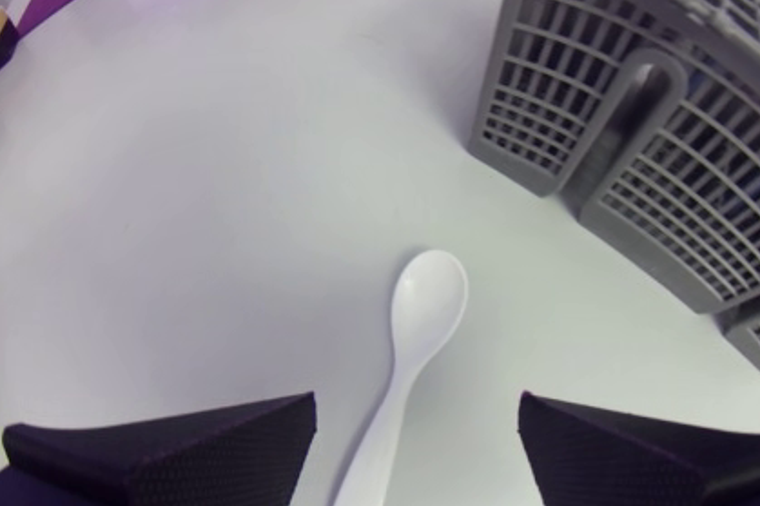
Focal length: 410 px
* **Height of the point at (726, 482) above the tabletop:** 11.5 cm.
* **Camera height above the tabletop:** 15.7 cm.
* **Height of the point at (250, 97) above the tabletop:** 0.0 cm.
